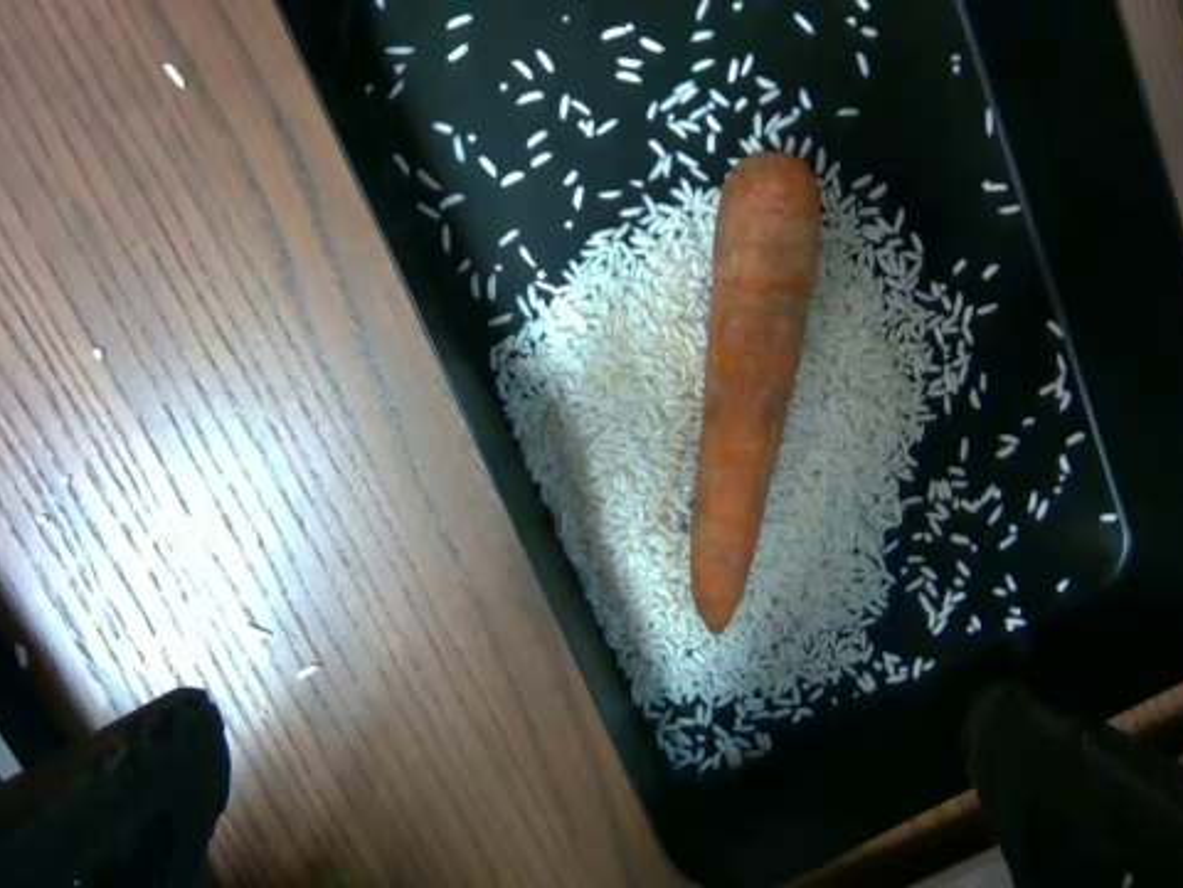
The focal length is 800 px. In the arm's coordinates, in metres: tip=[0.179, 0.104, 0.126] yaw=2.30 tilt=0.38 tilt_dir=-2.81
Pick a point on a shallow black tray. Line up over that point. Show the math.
Shallow black tray: pixel (1164, 608)
Spot straight below the gripper: (517, 516)
Gap right in the picture ≈ 0.198 m
Gap up in the picture ≈ -0.029 m
Picture right, in the arm's axes = (cos(yaw), sin(yaw)) = (cos(2.30), sin(2.30)) = (-0.666, 0.746)
Picture up, in the arm's axes = (-sin(yaw), cos(yaw)) = (-0.746, -0.666)
Move = gap right · picture right + gap up · picture up = 0.198 · (-0.666, 0.746) + (-0.029) · (-0.746, -0.666) = (-0.110, 0.167) m
Target = tip + move = (0.179, 0.104) + (-0.110, 0.167) = (0.069, 0.271) m
Distance to move = √((-0.110)² + 0.167²) = 0.200 m
Lined up before moving (within 0.02 m)? 0.200 ≥ 0.02, so no
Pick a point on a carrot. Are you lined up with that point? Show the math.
Carrot: pixel (770, 208)
Spot straight below the gripper: (517, 516)
Gap right in the picture ≈ 0.063 m
Gap up in the picture ≈ 0.082 m
Picture right, in the arm's axes = (cos(yaw), sin(yaw)) = (cos(2.30), sin(2.30)) = (-0.666, 0.746)
Picture up, in the arm's axes = (-sin(yaw), cos(yaw)) = (-0.746, -0.666)
Move = gap right · picture right + gap up · picture up = 0.063 · (-0.666, 0.746) + 0.082 · (-0.746, -0.666) = (-0.103, -0.008) m
Target = tip + move = (0.179, 0.104) + (-0.103, -0.008) = (0.076, 0.096) m
Distance to move = √((-0.103)² + (-0.008)²) = 0.103 m
Lined up (within 0.02 m)? 0.103 ≥ 0.02, so no
